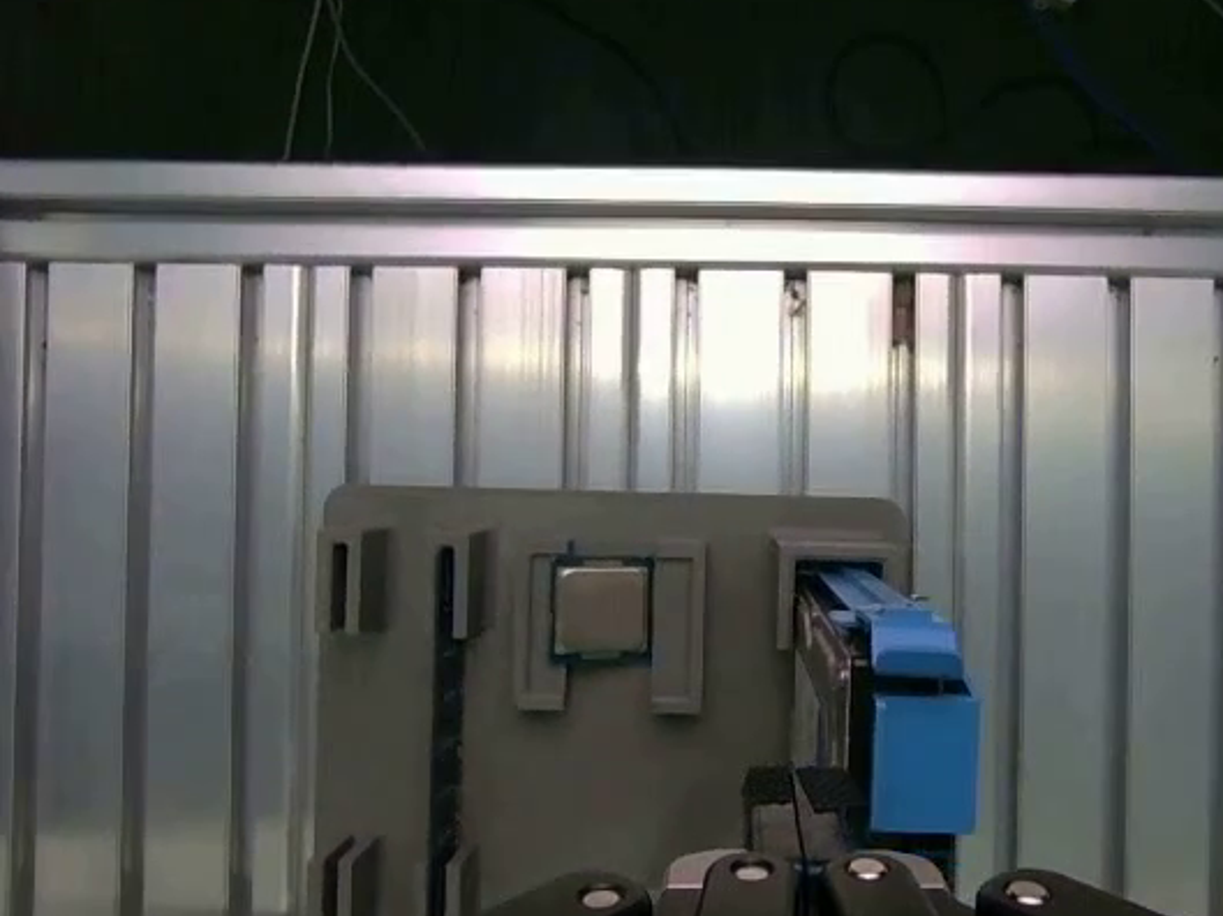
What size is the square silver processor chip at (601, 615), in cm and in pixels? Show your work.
Physical size ≈ 3.3 cm
Edges: (601, 563), (601, 658)
Size in pixels = 658 - 563 = 95 px
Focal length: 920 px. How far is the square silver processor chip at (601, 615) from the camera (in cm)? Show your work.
Distance from the camera = focal length · physical size / size in pixels = 920 · 3.3 / 95 = 32.0 cm
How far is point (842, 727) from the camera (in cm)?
18.8
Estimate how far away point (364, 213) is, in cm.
33.7
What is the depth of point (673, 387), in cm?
34.0
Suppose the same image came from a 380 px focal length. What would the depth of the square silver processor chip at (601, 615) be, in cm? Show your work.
Distance from the camera = focal length · physical size / size in pixels = 380 · 3.3 / 95 = 13.2 cm
